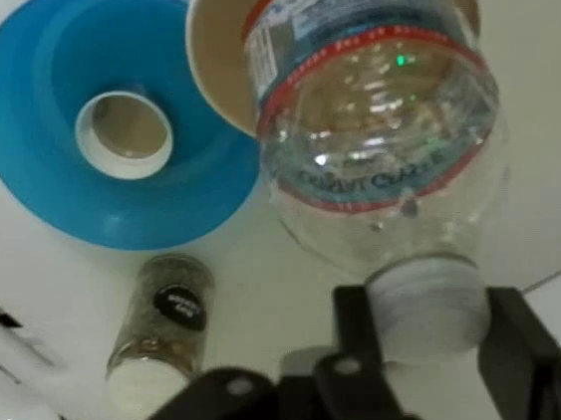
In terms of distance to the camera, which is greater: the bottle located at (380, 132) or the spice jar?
The spice jar.
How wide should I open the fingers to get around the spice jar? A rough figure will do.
Just about 4cm.
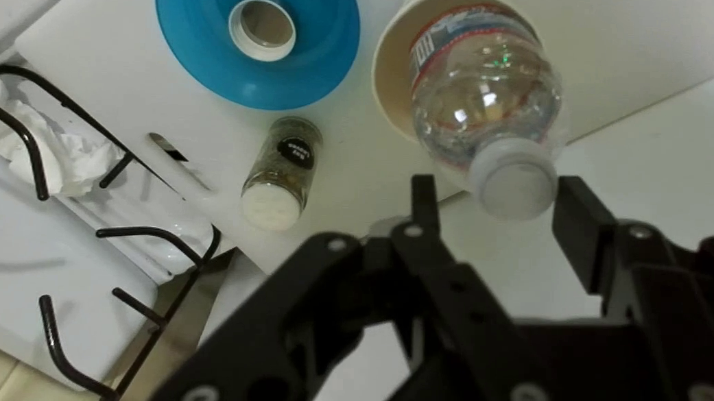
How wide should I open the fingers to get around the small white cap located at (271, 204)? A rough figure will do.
Just about 4cm.
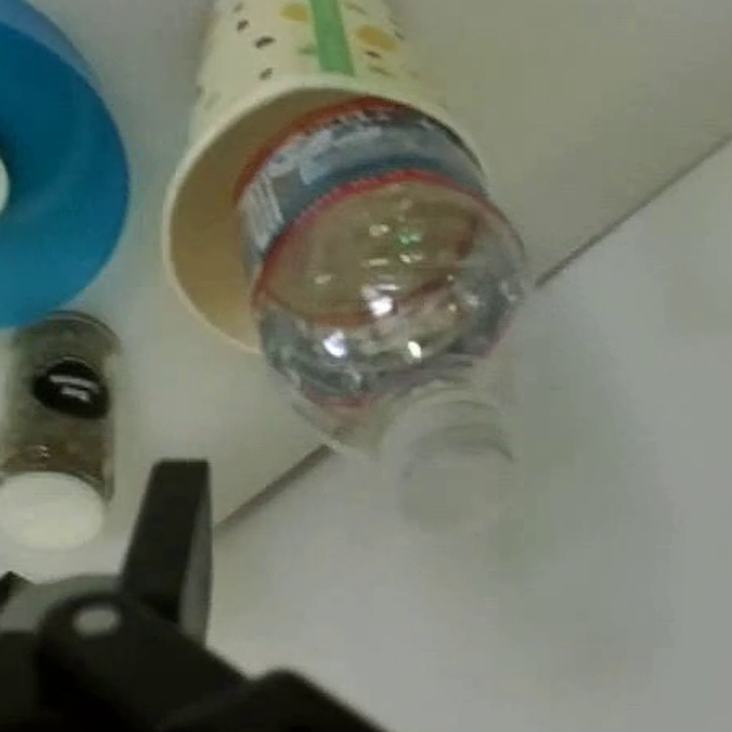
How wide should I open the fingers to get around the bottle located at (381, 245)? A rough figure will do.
Just about 6cm.
